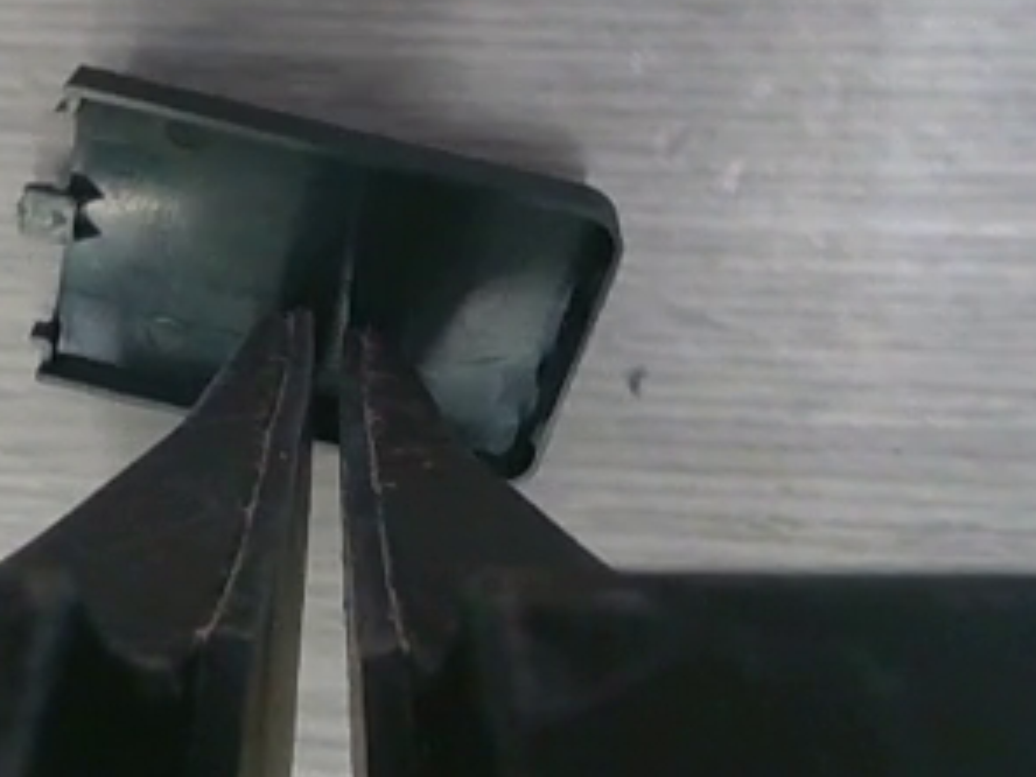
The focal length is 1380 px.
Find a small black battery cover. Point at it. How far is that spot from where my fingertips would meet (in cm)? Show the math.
Where the fingertips would meet: at (319, 360), depth ≈ 14.9 cm
Small black battery cover: at (169, 274), depth ≈ 14.8 cm
Forward = object depth − fingertip depth = 14.8 − 14.9 = -0.1 cm
Right of the fingertips ≈ -1.6 cm
Down from the fingertips ≈ -0.9 cm
Total distance = √(forward² + right² + down²) = √((-0.1)² + (-1.6)² + (-0.9)²) = 1.8 cm
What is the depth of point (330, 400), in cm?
15.1
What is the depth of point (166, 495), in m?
0.096
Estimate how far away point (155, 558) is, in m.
0.084
